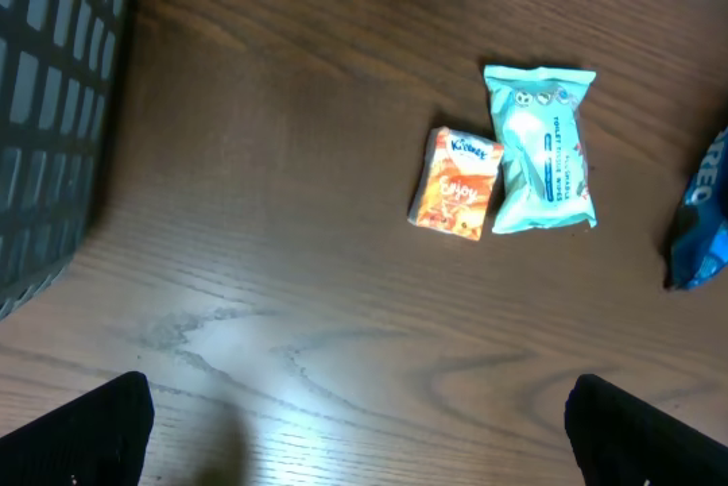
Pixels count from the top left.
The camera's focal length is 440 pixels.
Query: Up or down relative to the camera picture to get the arm pointing at the teal packet at column 537, row 96?
Result: up
Query: How much does the wrist need to advance for the fingertips to be even with the teal packet at column 537, row 96? Answer in metres. Just the number.
Result: 0.254
Query: Is the teal packet at column 537, row 96 left or right of the gripper, and by how much? Answer in metres.
Result: 0.128 to the right
